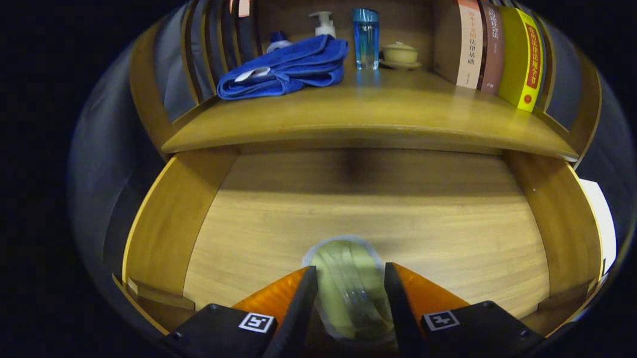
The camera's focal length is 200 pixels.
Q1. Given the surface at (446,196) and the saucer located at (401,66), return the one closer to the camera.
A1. the surface at (446,196)

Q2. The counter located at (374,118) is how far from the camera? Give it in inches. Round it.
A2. ~6 inches

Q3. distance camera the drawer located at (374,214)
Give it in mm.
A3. ~237 millimetres

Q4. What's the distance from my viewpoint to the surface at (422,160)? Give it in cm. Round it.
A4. ~29 centimetres

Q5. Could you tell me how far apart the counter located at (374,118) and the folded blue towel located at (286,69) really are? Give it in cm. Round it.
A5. ~16 centimetres

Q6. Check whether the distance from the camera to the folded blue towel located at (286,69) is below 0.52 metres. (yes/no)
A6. yes

